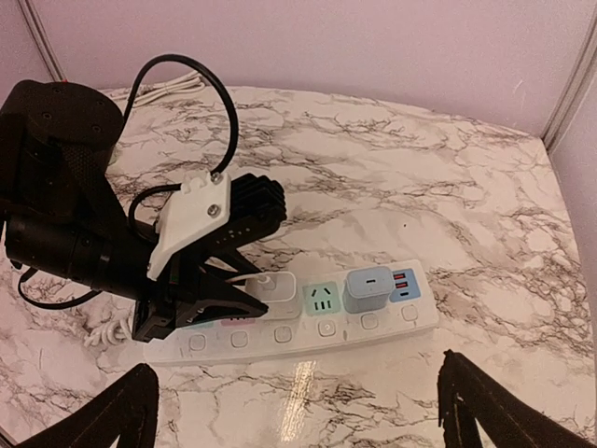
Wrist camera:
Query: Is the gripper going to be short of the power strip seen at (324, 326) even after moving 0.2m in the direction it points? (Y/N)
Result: N
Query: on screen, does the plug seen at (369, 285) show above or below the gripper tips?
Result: above
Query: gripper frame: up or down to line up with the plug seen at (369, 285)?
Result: down
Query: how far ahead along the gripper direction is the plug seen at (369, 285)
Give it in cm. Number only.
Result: 15.8
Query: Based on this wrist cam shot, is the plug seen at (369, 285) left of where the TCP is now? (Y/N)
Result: N
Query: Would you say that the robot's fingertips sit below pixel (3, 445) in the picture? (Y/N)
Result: N
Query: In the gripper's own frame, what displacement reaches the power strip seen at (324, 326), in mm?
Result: 31 right, then 129 down, then 159 forward
